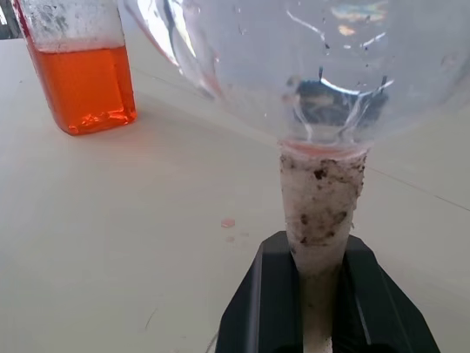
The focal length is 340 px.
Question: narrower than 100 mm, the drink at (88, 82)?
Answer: Yes

